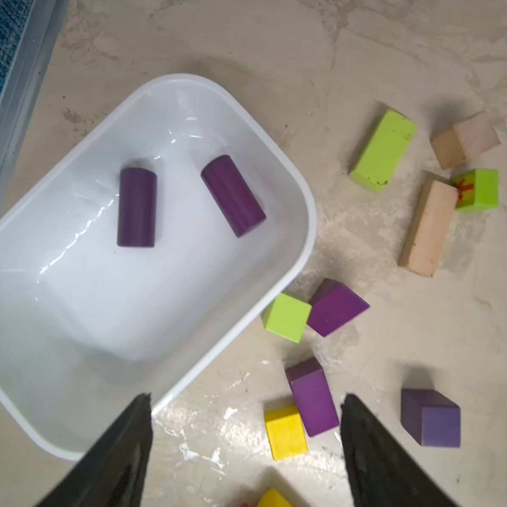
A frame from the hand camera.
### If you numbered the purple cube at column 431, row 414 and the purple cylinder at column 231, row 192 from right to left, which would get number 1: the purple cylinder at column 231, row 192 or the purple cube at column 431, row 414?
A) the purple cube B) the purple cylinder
A) the purple cube

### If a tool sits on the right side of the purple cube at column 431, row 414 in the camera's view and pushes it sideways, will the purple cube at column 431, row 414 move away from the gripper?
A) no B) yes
A) no

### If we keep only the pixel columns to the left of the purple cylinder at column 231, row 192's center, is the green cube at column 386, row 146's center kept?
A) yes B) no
B) no

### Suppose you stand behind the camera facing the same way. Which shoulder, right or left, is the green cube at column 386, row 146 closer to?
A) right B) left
A) right

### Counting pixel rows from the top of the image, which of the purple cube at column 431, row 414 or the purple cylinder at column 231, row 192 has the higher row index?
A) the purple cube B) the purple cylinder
A) the purple cube

